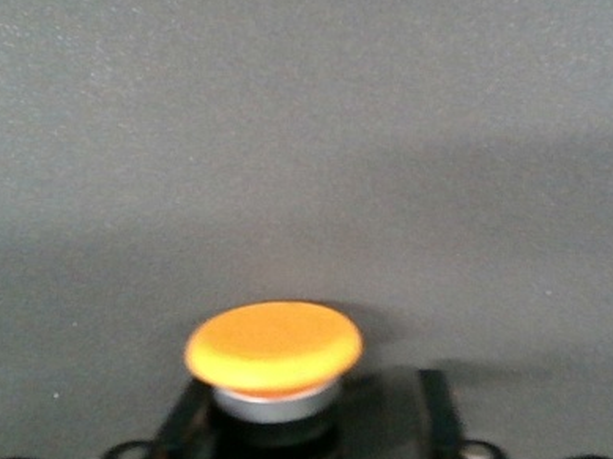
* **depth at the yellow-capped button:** 13.3 cm.
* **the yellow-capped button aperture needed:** 4.0 cm.
